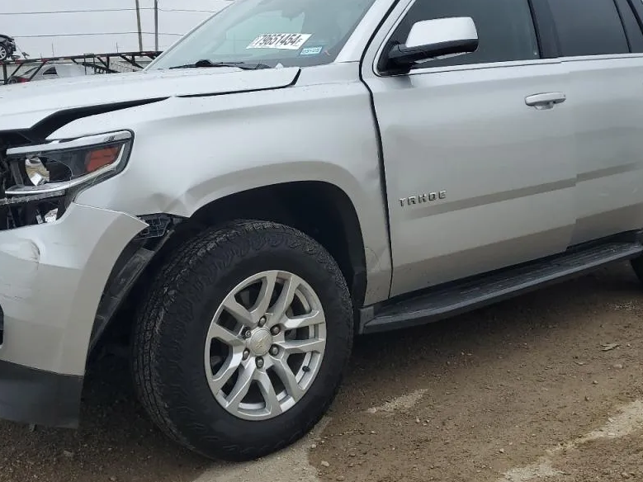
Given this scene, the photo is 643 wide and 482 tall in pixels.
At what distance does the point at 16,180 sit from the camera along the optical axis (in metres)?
2.62

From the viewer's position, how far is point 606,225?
432 cm

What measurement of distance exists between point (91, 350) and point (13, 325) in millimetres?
286

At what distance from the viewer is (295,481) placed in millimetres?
2900

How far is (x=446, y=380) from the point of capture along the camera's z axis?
3.76 meters

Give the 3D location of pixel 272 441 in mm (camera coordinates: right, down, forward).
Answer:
(-177, 723, 2995)

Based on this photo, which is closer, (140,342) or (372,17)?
(140,342)

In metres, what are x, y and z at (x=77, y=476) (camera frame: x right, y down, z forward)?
(-0.89, 0.86, 3.02)

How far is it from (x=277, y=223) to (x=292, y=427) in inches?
29.9

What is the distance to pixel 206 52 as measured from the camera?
3.90 metres

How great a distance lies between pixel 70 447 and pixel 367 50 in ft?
6.44

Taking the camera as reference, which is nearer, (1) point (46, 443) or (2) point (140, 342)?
(2) point (140, 342)

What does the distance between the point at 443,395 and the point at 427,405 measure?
131mm

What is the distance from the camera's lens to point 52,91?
2.80 m

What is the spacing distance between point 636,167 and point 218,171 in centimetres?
256

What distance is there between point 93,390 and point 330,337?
4.01ft

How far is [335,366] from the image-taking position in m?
3.14

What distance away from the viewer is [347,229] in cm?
322

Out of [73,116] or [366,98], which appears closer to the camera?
[73,116]

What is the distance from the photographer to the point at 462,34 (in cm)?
315

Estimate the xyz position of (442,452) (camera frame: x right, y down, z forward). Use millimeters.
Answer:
(445, 781, 3064)
